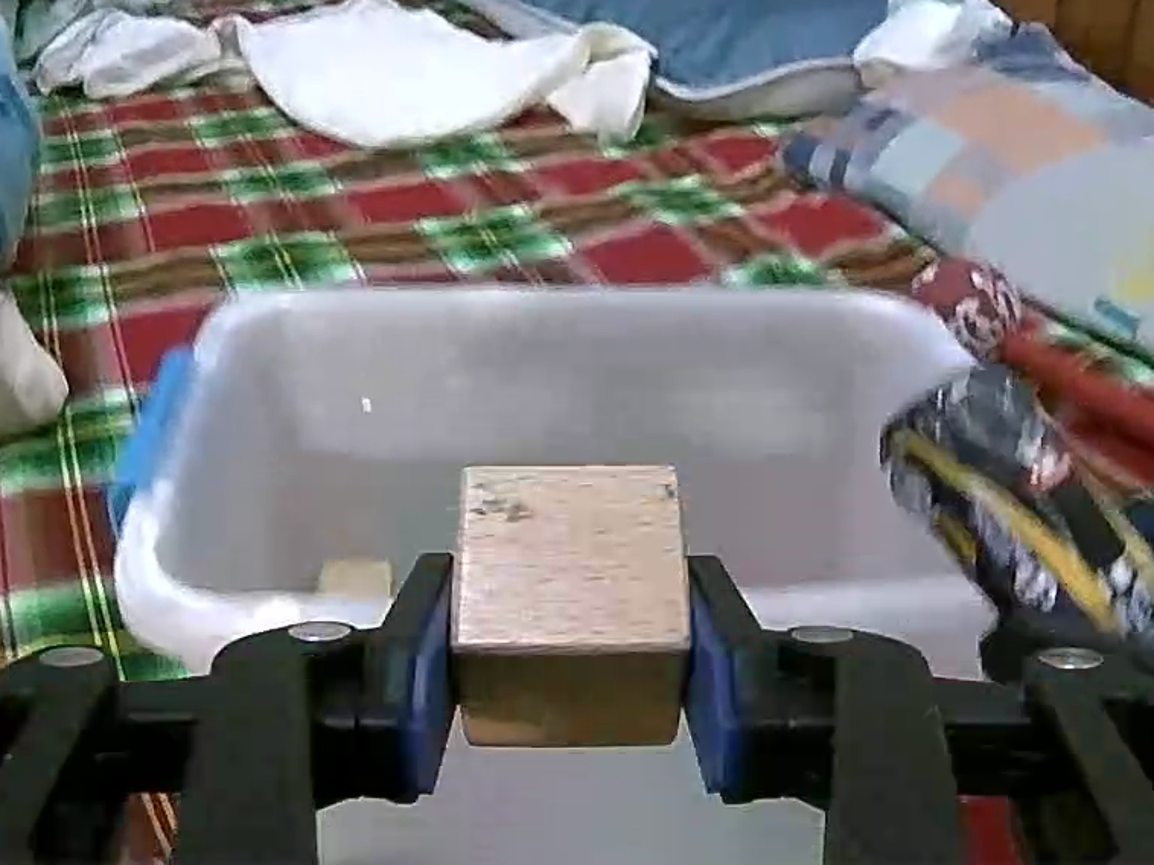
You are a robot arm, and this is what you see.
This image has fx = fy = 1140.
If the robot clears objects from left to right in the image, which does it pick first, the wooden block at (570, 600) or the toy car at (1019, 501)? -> the wooden block
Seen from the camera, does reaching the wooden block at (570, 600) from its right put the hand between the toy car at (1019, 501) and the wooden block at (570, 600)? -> yes
